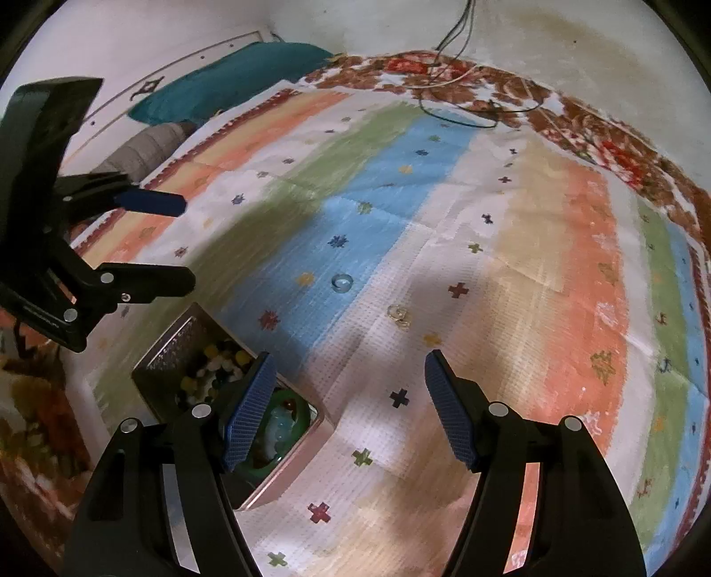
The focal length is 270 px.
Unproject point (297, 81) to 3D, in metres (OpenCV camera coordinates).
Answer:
(-0.187, -0.685, 0.693)

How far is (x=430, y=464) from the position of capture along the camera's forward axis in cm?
17.0

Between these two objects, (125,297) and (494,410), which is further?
(125,297)

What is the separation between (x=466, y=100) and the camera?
527 mm

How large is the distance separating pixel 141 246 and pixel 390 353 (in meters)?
0.411

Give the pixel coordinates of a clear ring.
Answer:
[341, 281]

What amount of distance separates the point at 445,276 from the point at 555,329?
0.424ft

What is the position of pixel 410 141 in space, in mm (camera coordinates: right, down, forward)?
(97, -259, 419)

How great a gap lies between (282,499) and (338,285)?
0.206 m

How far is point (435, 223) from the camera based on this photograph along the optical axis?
0.303 meters

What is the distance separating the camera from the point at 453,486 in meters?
0.158

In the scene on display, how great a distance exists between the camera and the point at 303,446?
14.1 centimetres

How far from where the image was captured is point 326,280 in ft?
0.910

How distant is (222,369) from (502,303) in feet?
0.898

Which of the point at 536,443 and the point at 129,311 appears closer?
the point at 536,443

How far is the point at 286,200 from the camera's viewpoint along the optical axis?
35.6 cm

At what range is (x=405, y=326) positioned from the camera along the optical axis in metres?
0.239

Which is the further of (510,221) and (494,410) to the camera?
(510,221)
